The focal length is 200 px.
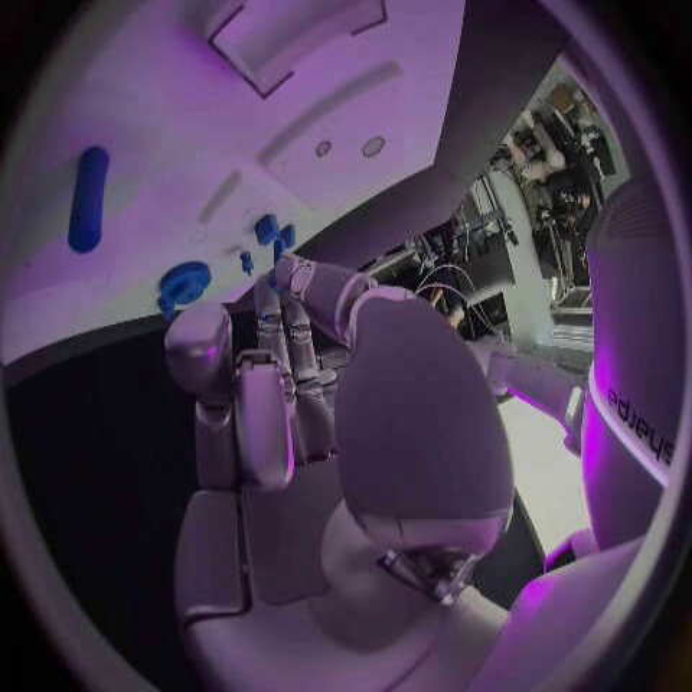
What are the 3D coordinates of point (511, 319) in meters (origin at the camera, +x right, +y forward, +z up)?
(2.591, 2.262, 0.318)

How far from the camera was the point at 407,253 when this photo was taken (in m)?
1.66

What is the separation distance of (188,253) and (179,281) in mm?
32

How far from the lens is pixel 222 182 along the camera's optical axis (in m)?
0.10

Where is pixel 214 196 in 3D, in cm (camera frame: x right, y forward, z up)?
(-9.6, 11.2, 9.1)

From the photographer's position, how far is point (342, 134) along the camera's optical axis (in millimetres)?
113

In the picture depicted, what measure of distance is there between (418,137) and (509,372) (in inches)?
18.10

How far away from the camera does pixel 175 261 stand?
0.14 metres

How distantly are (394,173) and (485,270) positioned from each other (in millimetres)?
1459

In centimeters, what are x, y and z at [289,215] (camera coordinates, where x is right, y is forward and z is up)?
(-5.5, 18.6, 11.1)

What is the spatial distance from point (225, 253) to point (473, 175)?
0.44 m

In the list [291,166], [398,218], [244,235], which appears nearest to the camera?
[291,166]

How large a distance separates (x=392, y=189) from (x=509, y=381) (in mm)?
444

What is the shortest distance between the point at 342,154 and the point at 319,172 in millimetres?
24

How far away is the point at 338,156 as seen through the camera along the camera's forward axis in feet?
0.44

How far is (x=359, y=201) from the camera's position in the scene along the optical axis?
234 millimetres

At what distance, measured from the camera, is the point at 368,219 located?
31.0cm

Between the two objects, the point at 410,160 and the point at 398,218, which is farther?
the point at 398,218

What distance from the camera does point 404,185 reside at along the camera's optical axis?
0.787ft

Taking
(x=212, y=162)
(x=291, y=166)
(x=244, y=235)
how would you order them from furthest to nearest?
(x=244, y=235), (x=291, y=166), (x=212, y=162)

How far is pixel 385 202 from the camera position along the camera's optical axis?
0.27m

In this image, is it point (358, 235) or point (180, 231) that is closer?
point (180, 231)

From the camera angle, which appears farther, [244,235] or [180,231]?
[244,235]
